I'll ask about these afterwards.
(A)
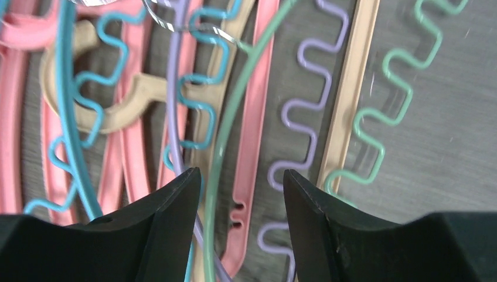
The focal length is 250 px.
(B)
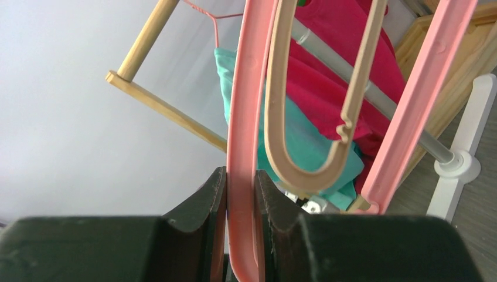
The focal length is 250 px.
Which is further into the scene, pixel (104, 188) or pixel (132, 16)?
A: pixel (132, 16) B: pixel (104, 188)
B
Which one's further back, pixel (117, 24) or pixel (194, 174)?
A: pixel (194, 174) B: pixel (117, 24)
A
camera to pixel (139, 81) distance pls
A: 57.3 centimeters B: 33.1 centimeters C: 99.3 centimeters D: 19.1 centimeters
A
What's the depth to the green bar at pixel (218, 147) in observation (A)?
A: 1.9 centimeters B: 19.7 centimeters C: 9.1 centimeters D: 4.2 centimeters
B
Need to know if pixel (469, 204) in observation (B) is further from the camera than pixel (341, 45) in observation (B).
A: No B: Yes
A
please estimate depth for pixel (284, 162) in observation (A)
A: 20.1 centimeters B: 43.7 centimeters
A
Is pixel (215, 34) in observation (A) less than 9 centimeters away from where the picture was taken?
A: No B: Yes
A
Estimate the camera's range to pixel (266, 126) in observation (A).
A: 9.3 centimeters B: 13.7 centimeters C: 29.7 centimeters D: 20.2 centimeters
D
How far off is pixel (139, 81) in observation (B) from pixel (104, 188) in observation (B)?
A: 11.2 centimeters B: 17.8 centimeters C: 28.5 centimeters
C
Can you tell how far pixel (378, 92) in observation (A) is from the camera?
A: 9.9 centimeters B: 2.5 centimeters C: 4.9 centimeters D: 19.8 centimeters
D
